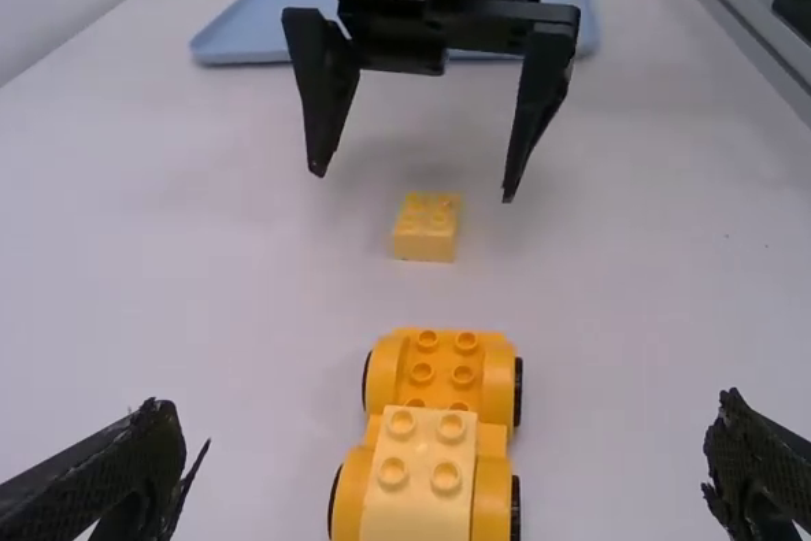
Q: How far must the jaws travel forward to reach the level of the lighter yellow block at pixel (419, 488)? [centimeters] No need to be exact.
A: Roughly 4 centimetres
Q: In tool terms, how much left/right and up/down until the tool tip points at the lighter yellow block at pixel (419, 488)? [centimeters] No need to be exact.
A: 1 centimetre left; 6 centimetres down
